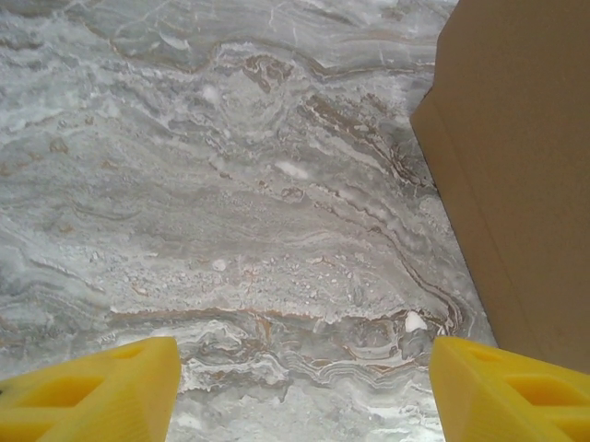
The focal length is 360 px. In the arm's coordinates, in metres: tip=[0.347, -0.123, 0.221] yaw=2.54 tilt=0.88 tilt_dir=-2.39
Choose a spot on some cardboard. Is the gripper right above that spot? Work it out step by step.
Cardboard: pixel (501, 123)
Going straight down, the gripper lands at: (237, 370)
Gap right in the picture ≈ 0.163 m
Gap up in the picture ≈ 0.160 m
Picture right, in the arm's axes = (cos(yaw), sin(yaw)) = (cos(2.54), sin(2.54)) = (-0.824, 0.566)
Picture up, in the arm's axes = (-sin(yaw), cos(yaw)) = (-0.566, -0.824)
Move = gap right · picture right + gap up · picture up = 0.163 · (-0.824, 0.566) + 0.160 · (-0.566, -0.824) = (-0.225, -0.040) m
New position = tip + move = (0.347, -0.123) + (-0.225, -0.040) = (0.122, -0.163) m
Length of the move = √((-0.225)² + (-0.040)²) = 0.229 m
Lined up (within 0.02 m)? 0.229 ≥ 0.02, so no
